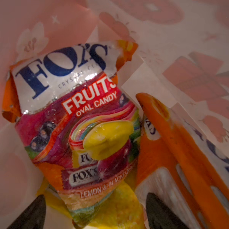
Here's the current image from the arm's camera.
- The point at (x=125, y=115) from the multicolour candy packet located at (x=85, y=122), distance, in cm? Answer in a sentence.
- The distance is about 2.9 centimetres.
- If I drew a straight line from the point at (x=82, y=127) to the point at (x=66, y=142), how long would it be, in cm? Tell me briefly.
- 1.4 centimetres
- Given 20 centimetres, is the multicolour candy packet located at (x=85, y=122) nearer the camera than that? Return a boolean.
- True
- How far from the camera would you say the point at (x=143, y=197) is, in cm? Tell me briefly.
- Somewhere near 9.4 centimetres.
